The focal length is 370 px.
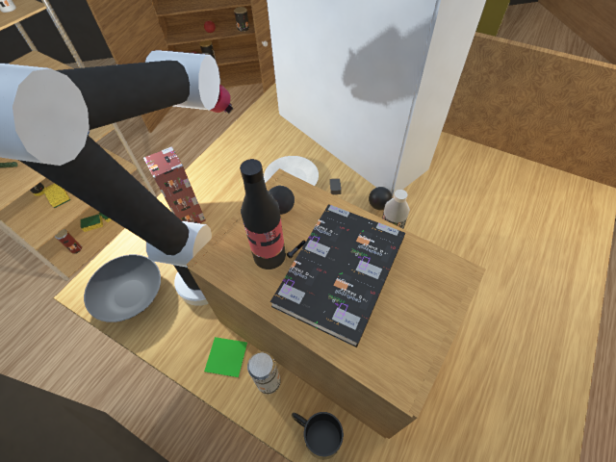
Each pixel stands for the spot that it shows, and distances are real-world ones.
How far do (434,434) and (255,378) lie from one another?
0.382 m

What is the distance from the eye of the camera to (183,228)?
73.5 centimetres

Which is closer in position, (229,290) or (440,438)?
(229,290)

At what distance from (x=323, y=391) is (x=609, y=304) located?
4.752 feet

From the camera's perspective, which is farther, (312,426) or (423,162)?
(423,162)

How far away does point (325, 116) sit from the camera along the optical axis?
44.40 inches

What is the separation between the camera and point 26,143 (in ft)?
1.162

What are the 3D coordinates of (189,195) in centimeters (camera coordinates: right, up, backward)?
(-30.9, 9.1, -97.3)

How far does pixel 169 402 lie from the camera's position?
1.380 m

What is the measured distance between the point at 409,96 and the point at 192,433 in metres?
1.288

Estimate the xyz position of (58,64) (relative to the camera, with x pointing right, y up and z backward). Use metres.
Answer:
(-0.929, 0.617, -1.394)

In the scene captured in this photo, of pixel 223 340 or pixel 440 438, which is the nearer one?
pixel 440 438

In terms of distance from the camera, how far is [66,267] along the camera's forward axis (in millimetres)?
1714

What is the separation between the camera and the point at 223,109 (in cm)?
86.8

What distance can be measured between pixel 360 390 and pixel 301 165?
2.466 ft

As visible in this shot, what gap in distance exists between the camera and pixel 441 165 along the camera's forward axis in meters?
1.178

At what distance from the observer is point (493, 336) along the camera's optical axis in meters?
0.865
